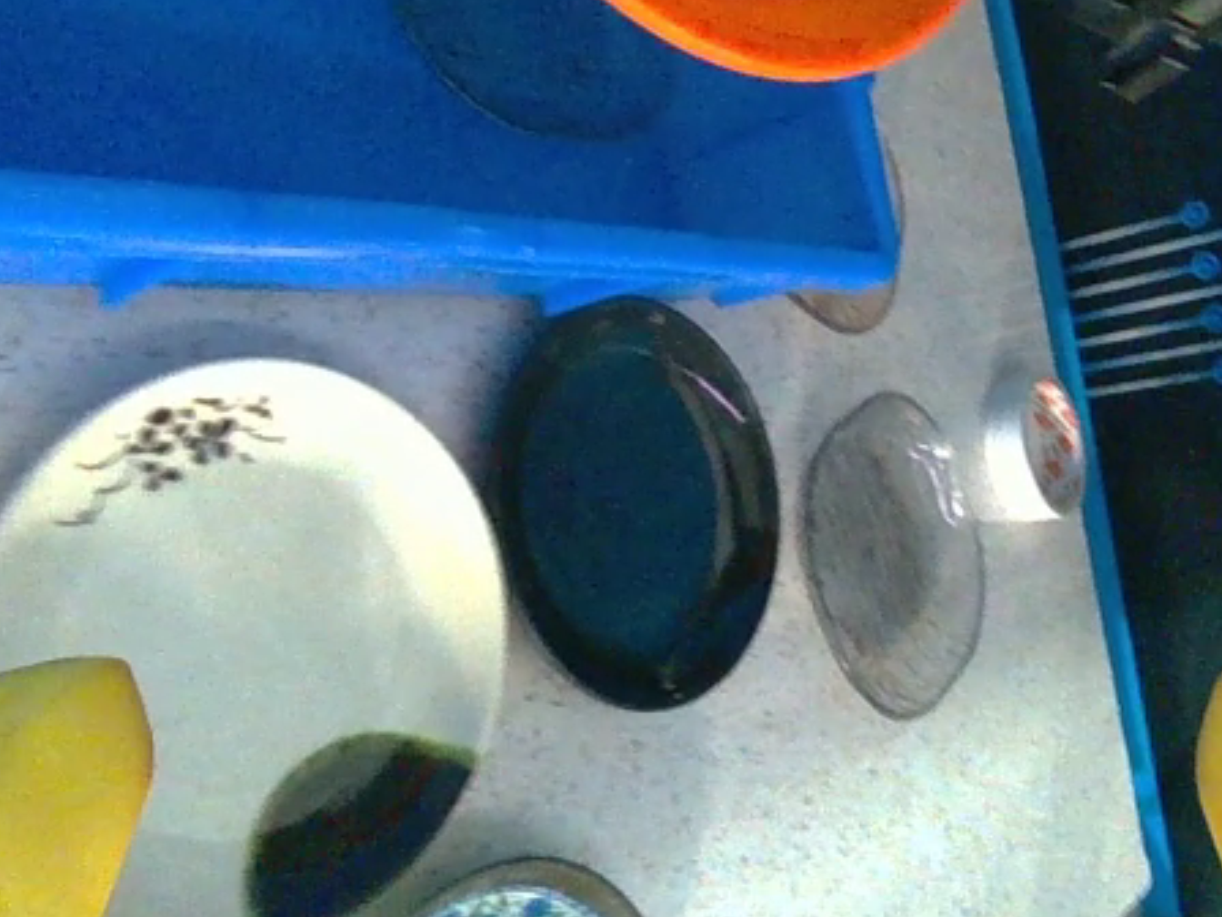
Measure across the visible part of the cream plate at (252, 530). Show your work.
Real size ≈ 12.4 cm
Opposite edges: (109, 404), (331, 796)
Apparent size = √((331 − 109)² + (796 − 404)²) = 450 px
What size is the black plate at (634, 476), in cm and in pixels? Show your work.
Real size ≈ 14.6 cm
Opposite edges: (634, 301), (634, 708)
Apparent size = 708 − 301 = 407 px
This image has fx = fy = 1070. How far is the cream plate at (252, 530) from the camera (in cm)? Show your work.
Distance = focal length × real size / apparent size = 1070 × 12.4 / 450 = 29.5 cm
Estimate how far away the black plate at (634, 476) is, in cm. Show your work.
Distance = focal length × real size / apparent size = 1070 × 14.6 / 407 = 38.4 cm
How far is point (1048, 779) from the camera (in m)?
0.607
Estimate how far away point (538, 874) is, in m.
0.327
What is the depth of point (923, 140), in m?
0.649
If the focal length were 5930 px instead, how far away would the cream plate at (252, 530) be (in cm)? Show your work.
Distance = focal length × real size / apparent size = 5930 × 12.4 / 450 = 163.4 cm
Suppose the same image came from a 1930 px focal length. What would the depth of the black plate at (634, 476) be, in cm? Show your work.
Distance = focal length × real size / apparent size = 1930 × 14.6 / 407 = 69.2 cm
